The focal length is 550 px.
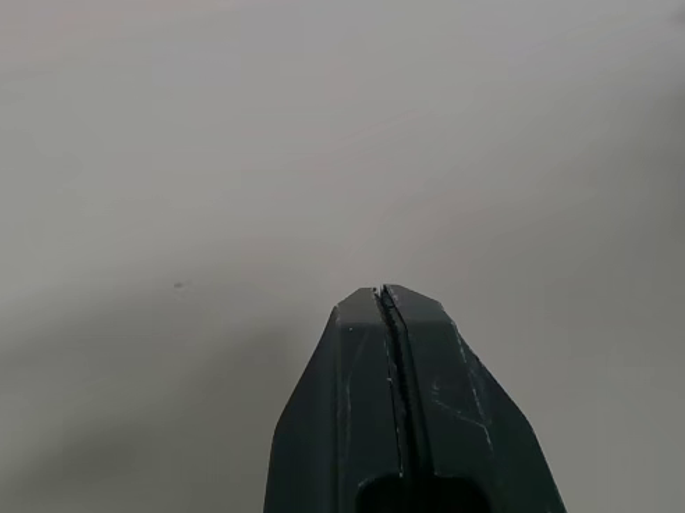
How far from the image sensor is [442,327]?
0.08m

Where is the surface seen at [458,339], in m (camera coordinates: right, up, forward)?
(0.016, -0.011, 0.074)

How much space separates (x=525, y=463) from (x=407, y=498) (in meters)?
0.01

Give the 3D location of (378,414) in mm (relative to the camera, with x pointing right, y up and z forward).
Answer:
(4, -18, 62)

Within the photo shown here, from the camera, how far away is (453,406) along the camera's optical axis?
0.210ft

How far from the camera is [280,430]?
6.4 cm

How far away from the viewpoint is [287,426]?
0.06 metres

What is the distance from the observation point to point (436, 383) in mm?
67

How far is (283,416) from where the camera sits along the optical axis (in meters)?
0.07

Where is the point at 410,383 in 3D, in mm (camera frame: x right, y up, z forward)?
(8, -15, 67)

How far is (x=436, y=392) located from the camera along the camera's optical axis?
0.07m

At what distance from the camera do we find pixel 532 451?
6.2 centimetres

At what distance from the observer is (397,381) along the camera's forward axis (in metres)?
0.07
